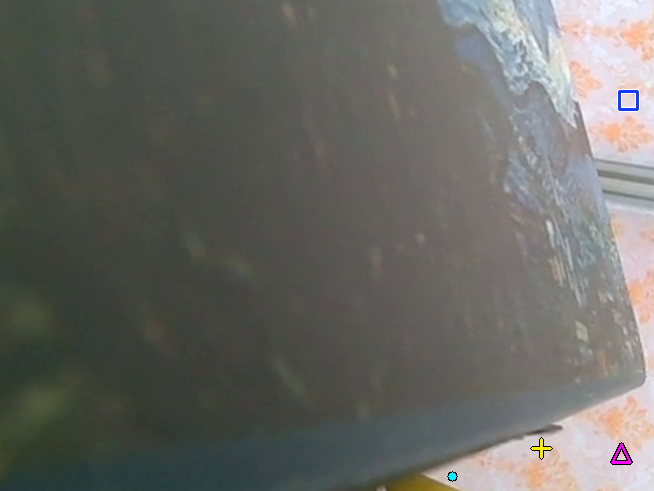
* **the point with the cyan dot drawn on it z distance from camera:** 0.68 m
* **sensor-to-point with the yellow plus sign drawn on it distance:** 0.68 m
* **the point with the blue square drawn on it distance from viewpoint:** 0.68 m
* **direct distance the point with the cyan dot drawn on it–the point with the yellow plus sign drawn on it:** 0.09 m
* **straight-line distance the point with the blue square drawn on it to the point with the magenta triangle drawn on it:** 0.35 m
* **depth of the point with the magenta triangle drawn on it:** 0.66 m
